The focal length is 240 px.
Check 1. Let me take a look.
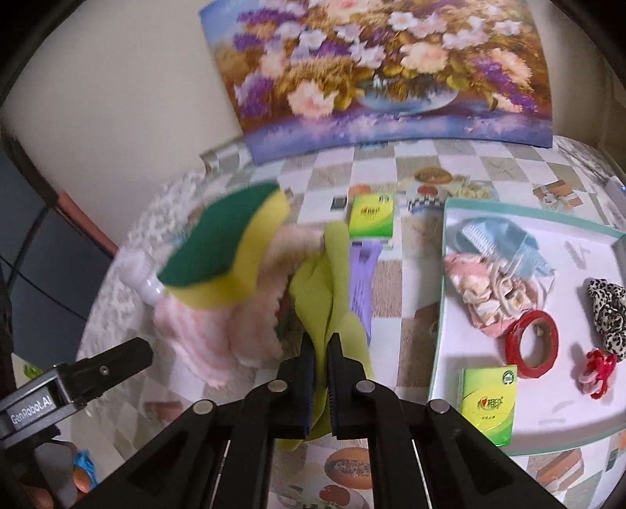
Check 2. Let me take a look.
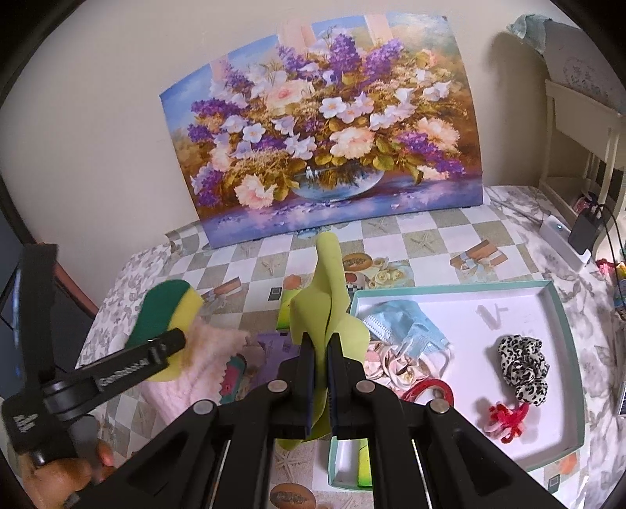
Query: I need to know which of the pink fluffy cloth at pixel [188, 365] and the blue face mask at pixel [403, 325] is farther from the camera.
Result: the blue face mask
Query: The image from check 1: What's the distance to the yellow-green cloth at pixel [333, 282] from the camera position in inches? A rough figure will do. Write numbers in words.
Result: five inches
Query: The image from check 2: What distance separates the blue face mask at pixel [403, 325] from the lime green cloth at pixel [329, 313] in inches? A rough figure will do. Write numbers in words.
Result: six inches
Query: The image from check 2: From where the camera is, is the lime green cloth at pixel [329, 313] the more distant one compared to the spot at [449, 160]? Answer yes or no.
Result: no
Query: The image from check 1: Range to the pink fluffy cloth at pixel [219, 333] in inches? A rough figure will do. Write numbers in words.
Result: six inches
